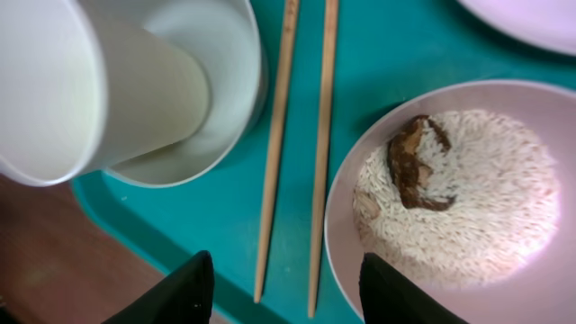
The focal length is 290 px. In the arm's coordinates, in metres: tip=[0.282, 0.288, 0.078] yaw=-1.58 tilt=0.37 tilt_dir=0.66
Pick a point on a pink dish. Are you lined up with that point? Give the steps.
Pink dish: at (549, 113)
Going straight down, the gripper lands at: (317, 202)
Offset right in the image ≈ 0.093 m
Offset up in the image ≈ 0.051 m
Image right, in the arm's axes = (cos(yaw), sin(yaw)) = (cos(-1.58), sin(-1.58)) = (-0.009, -1.000)
Image up, in the arm's axes = (-sin(yaw), cos(yaw)) = (1.000, -0.009)
Move = offset right × image right + offset up × image up = 0.093 × (-0.009, -1.000) + 0.051 × (1.000, -0.009) = (0.050, -0.093) m
New position = tip + move = (0.282, 0.288) + (0.050, -0.093) = (0.332, 0.195) m
Distance to move = √(0.050² + (-0.093)²) = 0.106 m
Lined up (within 0.02 m)? 0.106 ≥ 0.02, so no
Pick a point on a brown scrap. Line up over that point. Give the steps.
Brown scrap: at (414, 166)
Going straight down, the gripper lands at: (317, 202)
Offset right in the image ≈ 0.046 m
Offset up in the image ≈ 0.027 m
Image right, in the arm's axes = (cos(yaw), sin(yaw)) = (cos(-1.58), sin(-1.58)) = (-0.009, -1.000)
Image up, in the arm's axes = (-sin(yaw), cos(yaw)) = (1.000, -0.009)
Move = offset right × image right + offset up × image up = 0.046 × (-0.009, -1.000) + 0.027 × (1.000, -0.009) = (0.027, -0.046) m
New position = tip + move = (0.282, 0.288) + (0.027, -0.046) = (0.309, 0.242) m
Distance to move = √(0.027² + (-0.046)²) = 0.053 m
Lined up already (within 0.02 m)? 0.053 ≥ 0.02, so no
